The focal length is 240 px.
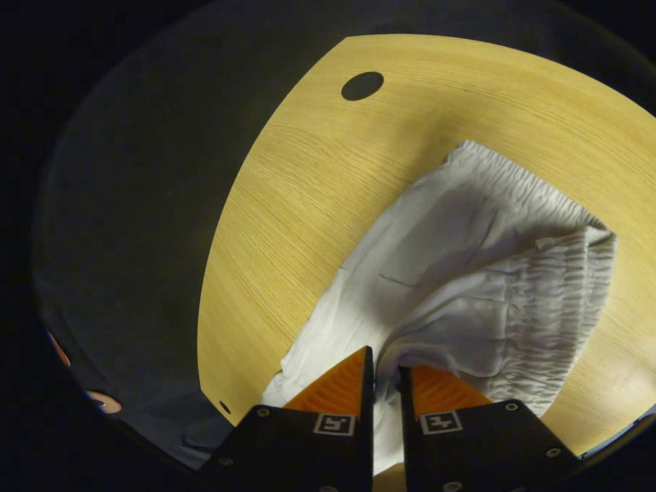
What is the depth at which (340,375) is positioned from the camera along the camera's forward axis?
4.17 inches

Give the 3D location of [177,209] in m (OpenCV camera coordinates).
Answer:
(-0.242, -0.064, 0.318)

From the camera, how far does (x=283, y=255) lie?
28.3 cm

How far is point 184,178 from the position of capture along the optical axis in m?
0.30

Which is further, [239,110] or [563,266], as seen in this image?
[239,110]

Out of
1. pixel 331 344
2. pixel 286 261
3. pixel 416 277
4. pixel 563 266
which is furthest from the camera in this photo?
pixel 286 261

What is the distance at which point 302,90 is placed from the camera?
0.30 m

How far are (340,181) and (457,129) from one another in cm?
13.0

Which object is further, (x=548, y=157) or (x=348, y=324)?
(x=348, y=324)

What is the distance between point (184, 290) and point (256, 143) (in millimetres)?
348

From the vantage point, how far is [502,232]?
13.3cm

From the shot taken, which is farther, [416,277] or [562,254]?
[416,277]

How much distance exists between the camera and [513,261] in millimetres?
122

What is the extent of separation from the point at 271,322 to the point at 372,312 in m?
0.16

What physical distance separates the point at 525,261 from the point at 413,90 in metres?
0.22

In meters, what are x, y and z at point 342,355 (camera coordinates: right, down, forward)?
(0.009, 0.123, 0.213)

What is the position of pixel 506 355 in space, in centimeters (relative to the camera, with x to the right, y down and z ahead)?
(12.1, 9.0, 11.5)

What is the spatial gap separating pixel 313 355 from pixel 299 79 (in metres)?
0.46

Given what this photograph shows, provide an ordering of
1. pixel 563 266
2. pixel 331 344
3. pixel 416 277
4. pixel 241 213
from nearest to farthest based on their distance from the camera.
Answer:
1. pixel 563 266
2. pixel 416 277
3. pixel 331 344
4. pixel 241 213

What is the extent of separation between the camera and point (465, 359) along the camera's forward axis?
129 mm

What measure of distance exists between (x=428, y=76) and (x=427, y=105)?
2.12 inches

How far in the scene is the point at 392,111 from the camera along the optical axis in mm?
205

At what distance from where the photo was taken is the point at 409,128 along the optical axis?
0.632 ft
